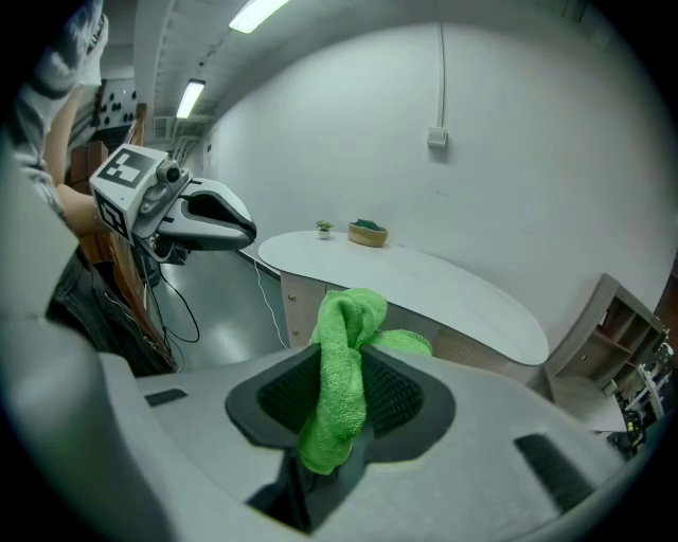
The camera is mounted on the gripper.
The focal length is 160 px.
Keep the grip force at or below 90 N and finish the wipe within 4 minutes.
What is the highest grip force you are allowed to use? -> The highest grip force I'm allowed to use is 90 N.
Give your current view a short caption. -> Gripper holding green cloth by white table
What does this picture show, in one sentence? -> My gripper is holding a green cloth in front of a white-topped table with a curved edge, while a person holds another gripper on the left.
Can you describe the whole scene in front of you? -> I'm in a room with pale walls and bright ceiling lights, with a bunch of green fabric between my gripper's jaws. Ahead is a curved white tabletop with a small potted plant and a basket-like container near the wall. A person on the left holds a gripper with black and white markers, and a tilted-looking piece of furniture with shelves stands on the right.
I need to know which of the point at (x=341, y=392) and point (x=367, y=323) is farther from the camera. -> point (x=367, y=323)
What's the z-distance of point (x=427, y=326) from the camera? -> 37.3 centimeters
What distance is point (x=398, y=250) from the camera at? -> 79.3 centimeters
